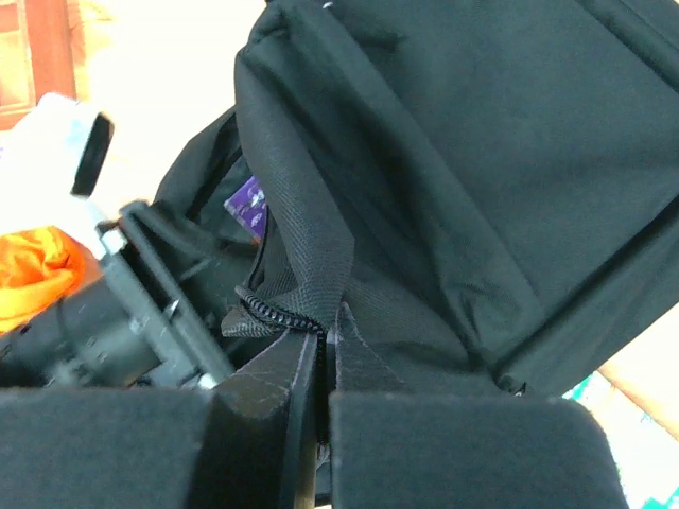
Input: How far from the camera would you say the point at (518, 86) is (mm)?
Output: Roughly 292 mm from the viewpoint.
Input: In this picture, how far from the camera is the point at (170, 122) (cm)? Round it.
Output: Estimated at 41 cm.
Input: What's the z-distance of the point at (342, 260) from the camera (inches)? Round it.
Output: The depth is 5 in.
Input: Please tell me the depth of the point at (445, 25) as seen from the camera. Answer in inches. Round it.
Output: Somewhere near 12 in.
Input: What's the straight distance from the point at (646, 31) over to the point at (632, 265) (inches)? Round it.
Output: roughly 6 in
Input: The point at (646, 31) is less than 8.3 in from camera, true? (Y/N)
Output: N.
